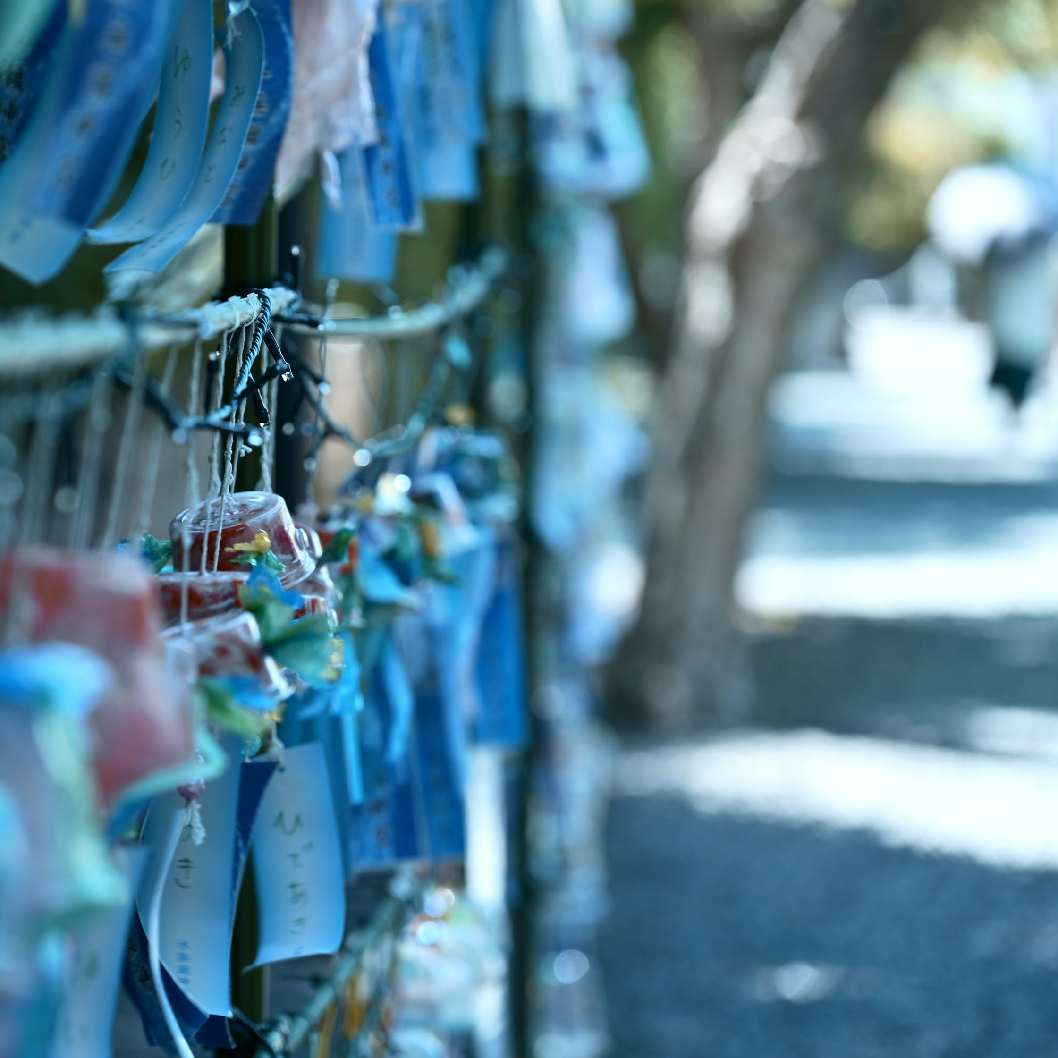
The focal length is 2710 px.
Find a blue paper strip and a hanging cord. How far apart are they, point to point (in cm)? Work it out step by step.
Blue paper strip: at (269, 89), depth ≈ 192.7 cm
Hanging cord: at (126, 446), depth ≈ 179.6 cm
Difference across the image ≈ 27.2 cm
Depth difference = 192.7 - 179.6 = 13.1 cm
Total distance = sqrt(difference across the image^2 + depth difference^2) = sqrt(27.2^2 + 13.1^2) = 30.2 cm
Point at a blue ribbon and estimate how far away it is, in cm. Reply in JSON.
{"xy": [174, 104], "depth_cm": 179.1}
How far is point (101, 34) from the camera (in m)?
1.62
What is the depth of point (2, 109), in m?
1.71
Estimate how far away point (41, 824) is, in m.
1.38
